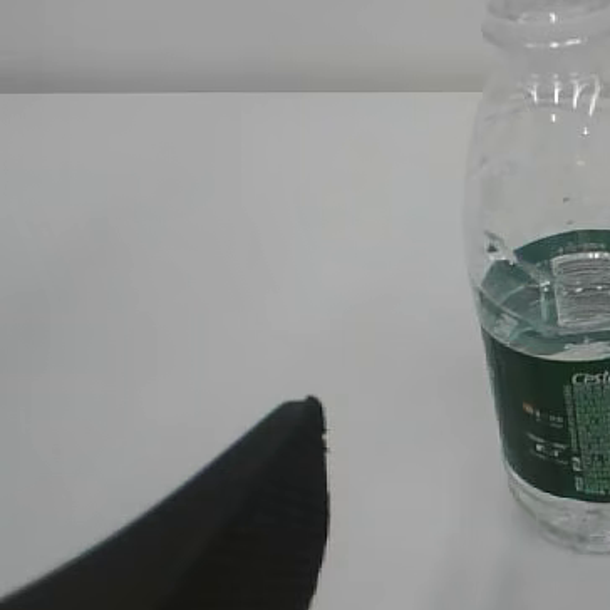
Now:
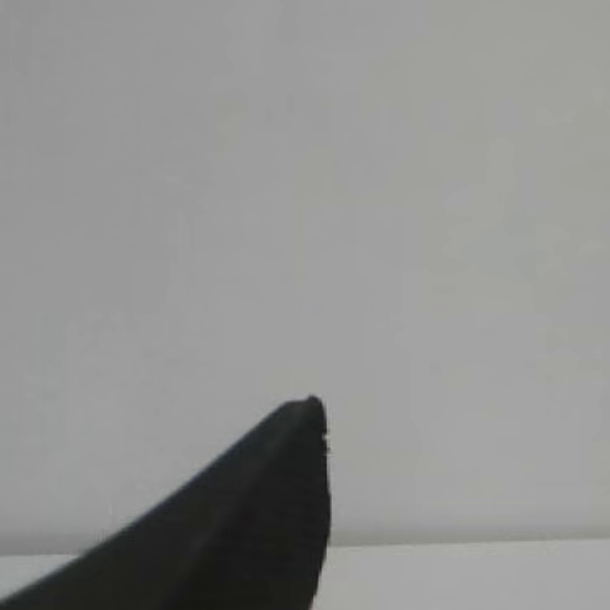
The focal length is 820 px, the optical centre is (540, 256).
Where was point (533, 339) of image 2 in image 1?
out of view
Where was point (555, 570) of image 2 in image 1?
out of view
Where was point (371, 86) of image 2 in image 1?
out of view
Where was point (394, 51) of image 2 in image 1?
out of view
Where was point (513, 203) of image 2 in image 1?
out of view
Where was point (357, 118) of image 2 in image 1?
out of view
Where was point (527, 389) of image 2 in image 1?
out of view
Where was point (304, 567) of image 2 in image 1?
on the gripper
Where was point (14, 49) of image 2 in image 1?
out of view
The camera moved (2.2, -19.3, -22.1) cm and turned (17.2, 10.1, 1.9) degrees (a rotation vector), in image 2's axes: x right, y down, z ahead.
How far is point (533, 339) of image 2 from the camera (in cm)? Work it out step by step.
In image 1: out of view, so can't triangulate
Estimated depth: about 65.1 cm
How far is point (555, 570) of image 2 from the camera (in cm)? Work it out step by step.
In image 1: out of view, so can't triangulate
Estimated depth: about 68.3 cm
